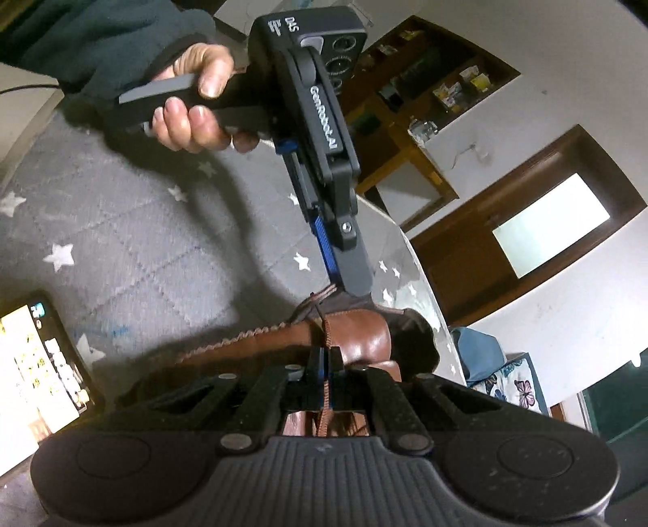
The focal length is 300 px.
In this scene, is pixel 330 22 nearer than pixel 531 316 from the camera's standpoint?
Yes

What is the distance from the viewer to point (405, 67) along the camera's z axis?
10.772ft

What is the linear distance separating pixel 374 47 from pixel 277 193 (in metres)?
4.588

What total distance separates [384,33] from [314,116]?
15.737 feet

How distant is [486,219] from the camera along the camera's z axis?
2200mm

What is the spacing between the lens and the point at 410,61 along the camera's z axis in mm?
3192

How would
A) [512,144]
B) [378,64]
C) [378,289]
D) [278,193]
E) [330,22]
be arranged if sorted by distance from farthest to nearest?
[378,64]
[512,144]
[378,289]
[278,193]
[330,22]

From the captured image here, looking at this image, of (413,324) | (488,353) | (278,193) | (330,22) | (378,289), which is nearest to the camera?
(330,22)

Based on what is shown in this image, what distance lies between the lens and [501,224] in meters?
2.147

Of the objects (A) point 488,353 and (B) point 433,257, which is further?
(B) point 433,257

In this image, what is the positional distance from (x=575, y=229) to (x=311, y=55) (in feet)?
8.178

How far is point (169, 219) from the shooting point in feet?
0.684

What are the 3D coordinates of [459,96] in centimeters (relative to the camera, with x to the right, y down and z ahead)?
(141.8, -192.9, 249.6)

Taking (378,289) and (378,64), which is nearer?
(378,289)

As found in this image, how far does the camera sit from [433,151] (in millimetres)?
2439

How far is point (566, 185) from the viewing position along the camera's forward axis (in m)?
1.754

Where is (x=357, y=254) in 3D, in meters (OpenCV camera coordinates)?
(0.018, -0.014, 0.162)

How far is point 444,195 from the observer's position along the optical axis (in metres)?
2.146

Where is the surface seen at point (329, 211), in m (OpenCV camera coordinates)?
(0.003, -0.035, 0.152)

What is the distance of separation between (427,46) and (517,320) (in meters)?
3.628

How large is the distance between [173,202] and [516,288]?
6.827 ft

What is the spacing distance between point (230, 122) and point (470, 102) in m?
3.036

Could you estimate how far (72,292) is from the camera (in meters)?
0.127
